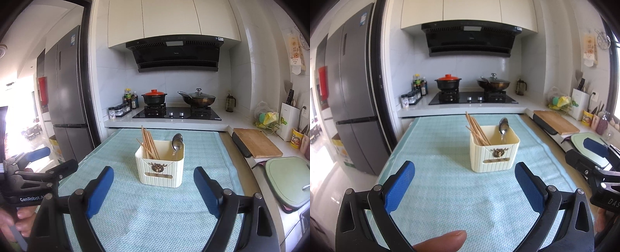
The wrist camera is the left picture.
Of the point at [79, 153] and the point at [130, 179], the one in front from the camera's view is the point at [130, 179].
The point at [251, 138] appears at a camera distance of 49.2 cm.
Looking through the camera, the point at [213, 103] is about 122.1 cm away.
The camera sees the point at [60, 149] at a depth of 139.9 cm.
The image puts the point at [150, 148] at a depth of 46.1 cm.
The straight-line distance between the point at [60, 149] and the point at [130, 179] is 161.6 cm.
